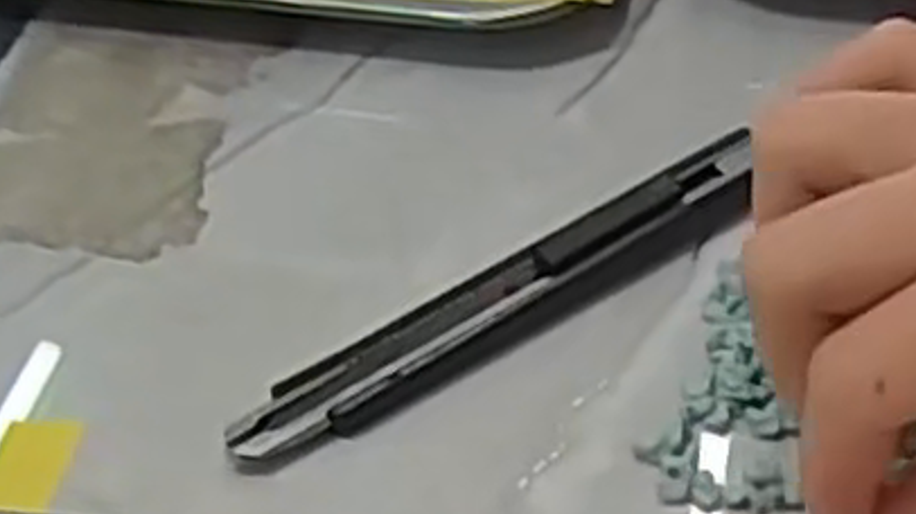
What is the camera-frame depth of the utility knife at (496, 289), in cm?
32.8
